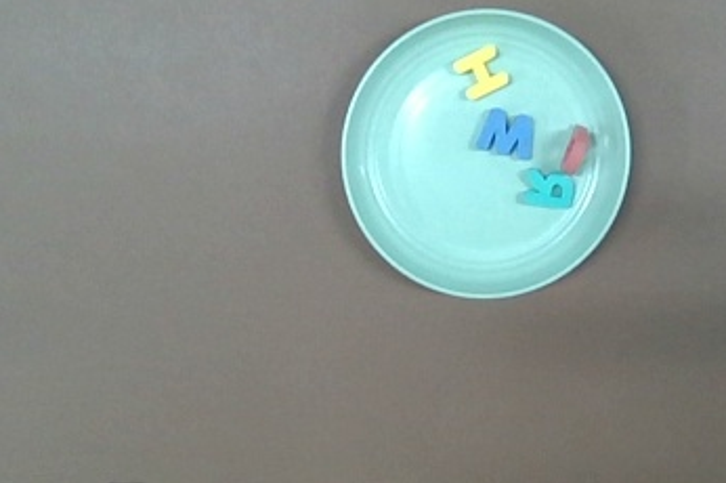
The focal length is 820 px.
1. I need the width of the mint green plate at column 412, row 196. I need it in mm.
About 202 mm across.
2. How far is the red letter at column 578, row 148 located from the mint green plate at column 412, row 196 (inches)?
It's about 4.9 in.
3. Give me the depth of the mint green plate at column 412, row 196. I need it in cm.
That's 59.0 cm.
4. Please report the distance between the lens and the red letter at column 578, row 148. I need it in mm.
The camera is 578 mm from the red letter at column 578, row 148.
